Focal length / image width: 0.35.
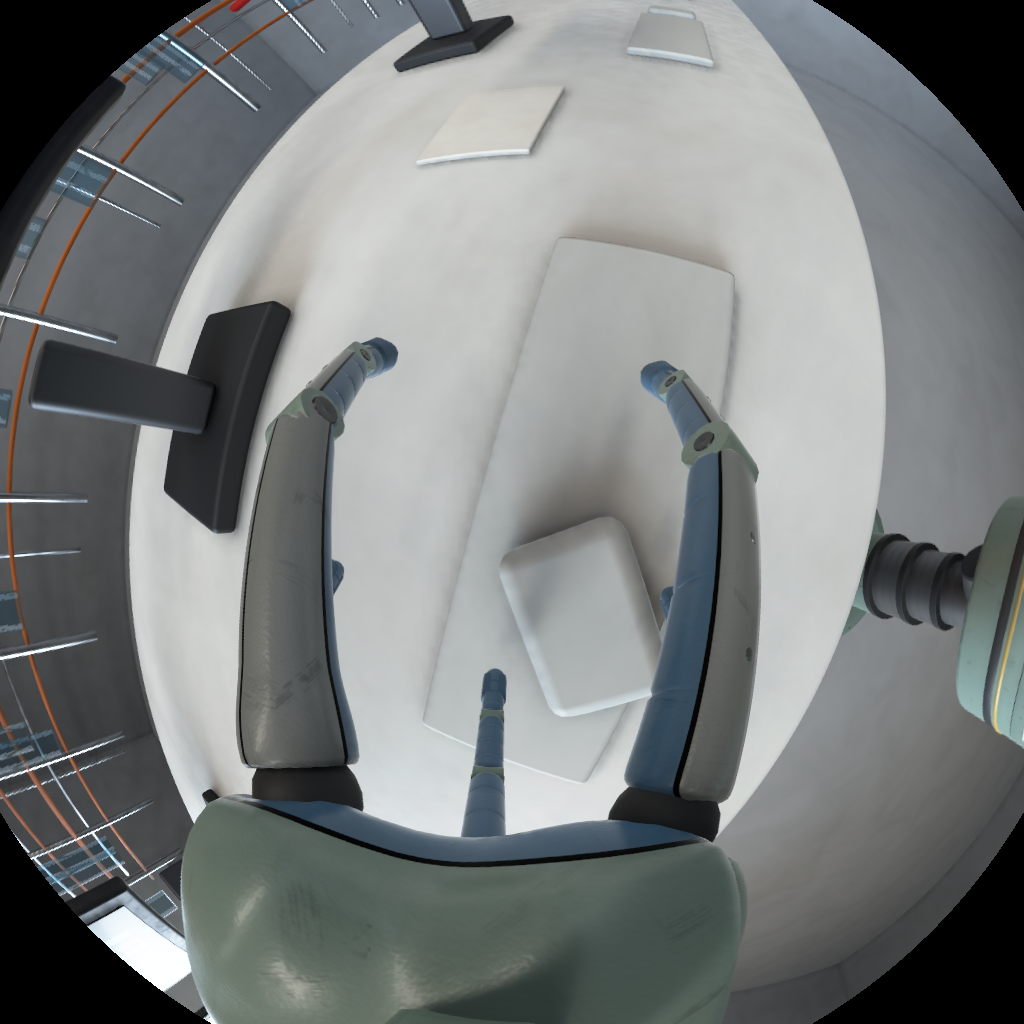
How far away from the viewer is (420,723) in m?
0.30

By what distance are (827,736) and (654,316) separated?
1581mm

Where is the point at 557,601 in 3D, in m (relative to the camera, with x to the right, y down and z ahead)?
(0.028, 0.056, 0.218)

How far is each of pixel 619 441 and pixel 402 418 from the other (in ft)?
0.62

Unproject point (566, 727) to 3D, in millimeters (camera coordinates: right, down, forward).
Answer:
(43, 171, 246)

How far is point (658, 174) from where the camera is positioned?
0.778ft

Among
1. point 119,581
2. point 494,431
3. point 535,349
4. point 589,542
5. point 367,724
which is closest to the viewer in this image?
point 589,542

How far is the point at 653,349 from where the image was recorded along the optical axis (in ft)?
0.75

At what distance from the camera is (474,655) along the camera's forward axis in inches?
10.40

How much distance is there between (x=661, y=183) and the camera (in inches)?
9.34

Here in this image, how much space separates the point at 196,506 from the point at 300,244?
401 millimetres

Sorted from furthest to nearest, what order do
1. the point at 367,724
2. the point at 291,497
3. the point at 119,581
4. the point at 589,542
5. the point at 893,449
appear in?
the point at 119,581 → the point at 893,449 → the point at 367,724 → the point at 589,542 → the point at 291,497

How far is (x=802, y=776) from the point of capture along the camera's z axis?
796 mm

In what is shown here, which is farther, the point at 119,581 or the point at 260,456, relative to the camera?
the point at 119,581

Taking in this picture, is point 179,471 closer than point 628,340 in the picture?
No

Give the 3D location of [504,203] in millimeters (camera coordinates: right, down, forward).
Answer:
(-8, -326, 279)

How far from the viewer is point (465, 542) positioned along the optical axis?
289 mm

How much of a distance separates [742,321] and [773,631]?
259 mm

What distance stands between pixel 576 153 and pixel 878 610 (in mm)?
859

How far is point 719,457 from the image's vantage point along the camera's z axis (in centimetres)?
6.2

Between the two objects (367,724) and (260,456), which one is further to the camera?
(260,456)

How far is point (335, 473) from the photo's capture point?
1.060 ft

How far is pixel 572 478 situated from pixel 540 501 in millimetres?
28
